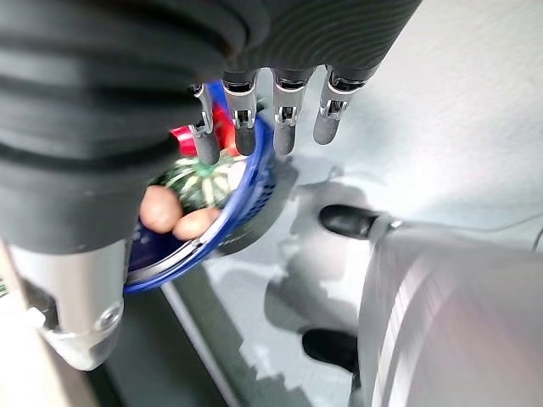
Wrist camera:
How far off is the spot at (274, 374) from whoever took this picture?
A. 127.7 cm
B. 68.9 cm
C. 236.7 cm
B
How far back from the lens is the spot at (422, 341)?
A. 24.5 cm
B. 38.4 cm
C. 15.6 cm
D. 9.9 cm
C
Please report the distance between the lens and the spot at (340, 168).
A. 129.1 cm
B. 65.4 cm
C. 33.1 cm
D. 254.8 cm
B
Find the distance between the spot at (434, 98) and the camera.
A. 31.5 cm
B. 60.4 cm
B
